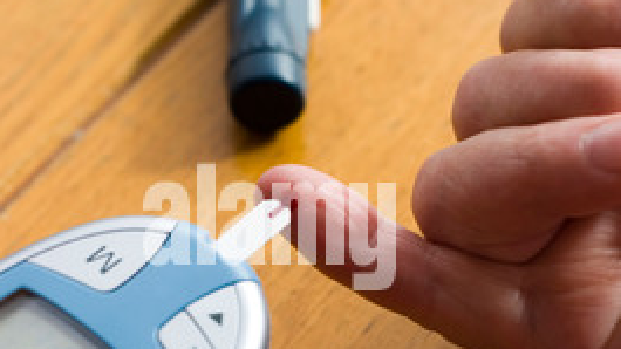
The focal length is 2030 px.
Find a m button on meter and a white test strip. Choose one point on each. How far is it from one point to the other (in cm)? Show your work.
M button on meter: at (104, 258), depth ≈ 40.1 cm
White test strip: at (254, 230), depth ≈ 41.4 cm
Gap in the image plane ≈ 3.0 cm
Depth gap = 41.4 − 40.1 = 1.3 cm
Total distance = √(gap in the image plane² + depth gap²) = √(3.0² + 1.3²) = 3.3 cm
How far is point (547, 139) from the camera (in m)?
0.383
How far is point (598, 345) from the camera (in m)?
0.395
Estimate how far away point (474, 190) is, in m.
0.397
